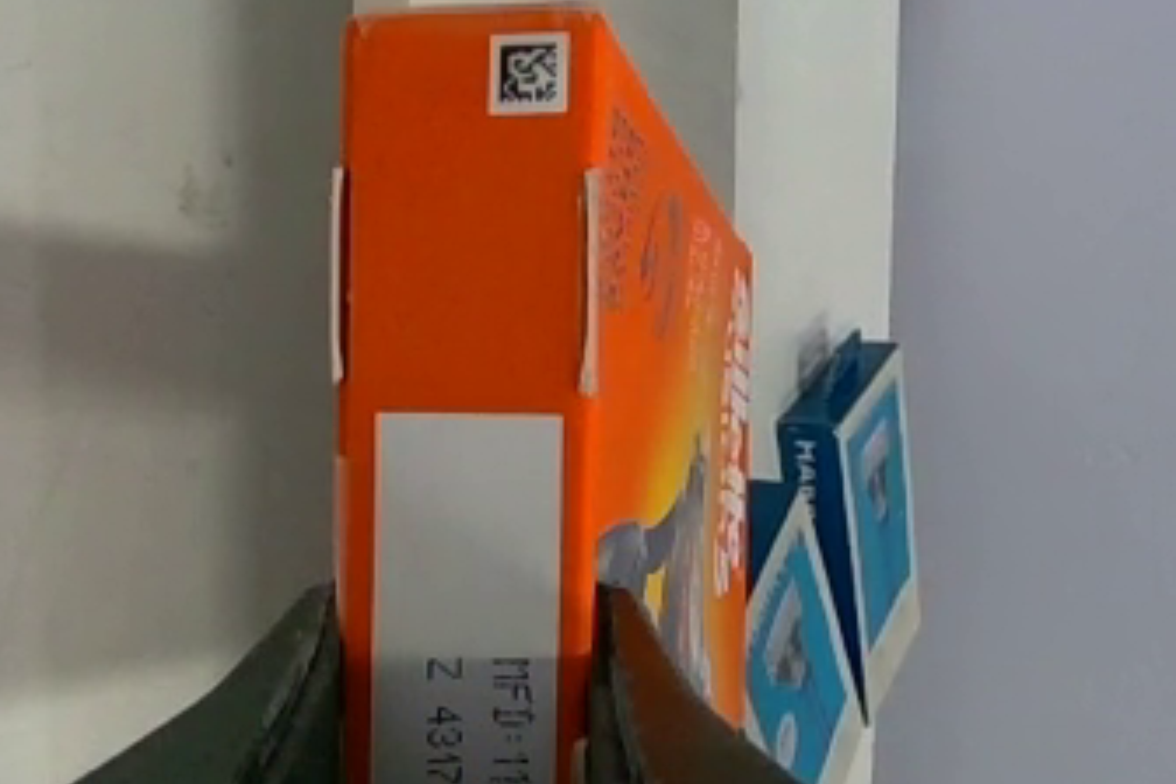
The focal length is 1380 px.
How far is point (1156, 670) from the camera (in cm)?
87.0
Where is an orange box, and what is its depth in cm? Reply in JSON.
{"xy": [547, 278], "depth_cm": 11.9}
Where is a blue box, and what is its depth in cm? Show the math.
Position in the image: (841, 435)
Opposite edges: (834, 353), (870, 708)
Size in the image = sqrt((870 - 834)^2 + (708 - 353)^2) = 357 px
Physical size: about 19.8 cm
Distance from the camera = focal length * physical size / size in the image = 1380 * 19.8 / 357 = 76.5 cm
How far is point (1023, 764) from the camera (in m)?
0.915
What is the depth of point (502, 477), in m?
0.120
